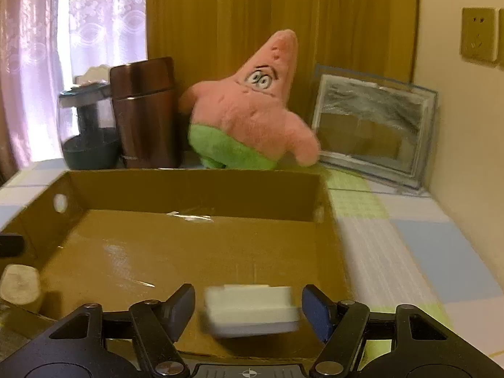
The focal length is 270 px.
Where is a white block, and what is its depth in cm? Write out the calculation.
Pixel: (252, 313)
Edges: (250, 284), (253, 336)
Size in pixels = √((253 − 250)² + (336 − 284)²) = 52 px
Actual size ≈ 2.7 cm
Distance from the camera = focal length × actual size ÷ size in pixels = 270 × 2.7 ÷ 52 = 14.0 cm
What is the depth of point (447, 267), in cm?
25.8
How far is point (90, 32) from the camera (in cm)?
96.0
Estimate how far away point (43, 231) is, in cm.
26.9
